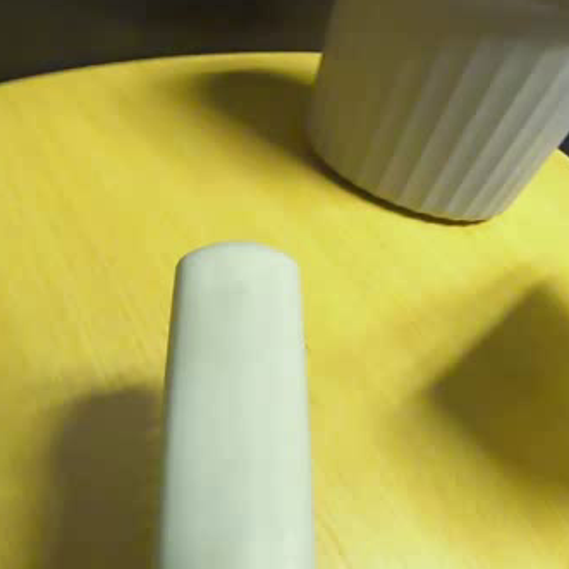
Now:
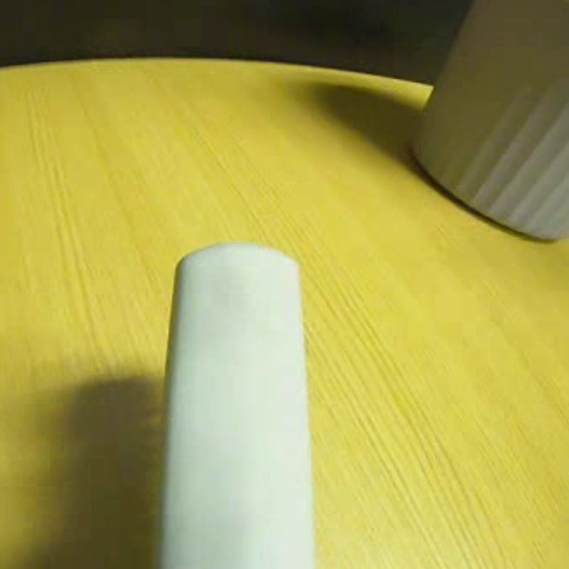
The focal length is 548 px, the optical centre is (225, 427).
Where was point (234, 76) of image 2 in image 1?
[99, 85]
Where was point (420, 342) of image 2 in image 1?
[327, 376]
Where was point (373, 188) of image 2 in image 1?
[263, 189]
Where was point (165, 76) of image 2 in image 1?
[27, 99]
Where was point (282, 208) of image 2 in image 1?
[155, 239]
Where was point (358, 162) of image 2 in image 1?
[244, 161]
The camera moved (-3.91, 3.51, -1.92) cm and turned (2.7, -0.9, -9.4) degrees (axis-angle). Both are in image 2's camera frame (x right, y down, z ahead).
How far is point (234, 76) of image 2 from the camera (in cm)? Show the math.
Same point in image 1: (99, 85)
Lens distortion: too large to triangulate
Depth by eye ≈ 31.1 cm
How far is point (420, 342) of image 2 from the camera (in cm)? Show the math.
Same point in image 1: (327, 376)
Lens distortion: too large to triangulate
Depth by eye ≈ 22.0 cm
